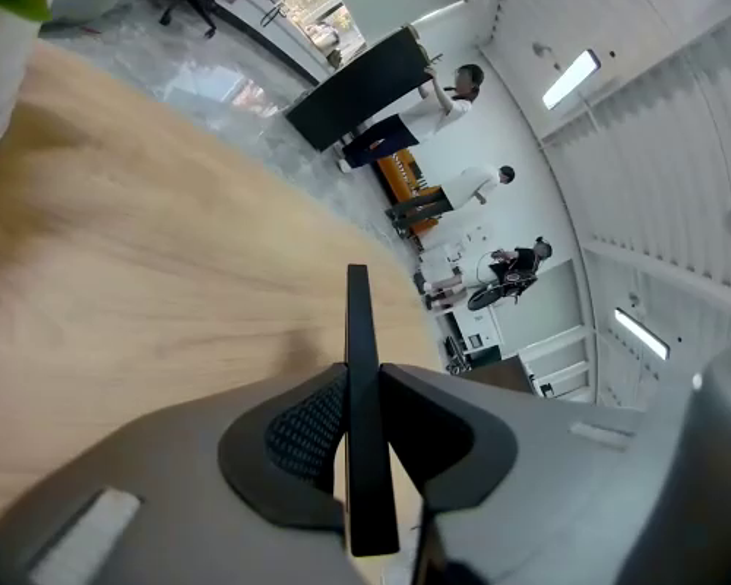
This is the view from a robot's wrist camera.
Depth-wise, point (212,253) or point (496,139): which comes first?
1. point (496,139)
2. point (212,253)
2
Distance from point (496,139) to point (323,256)?
1. 405 cm
2. 248 cm
1
For this image, is the camera closer to point (427,119) or not, when compared with point (518,313)?
1. Yes
2. No
1
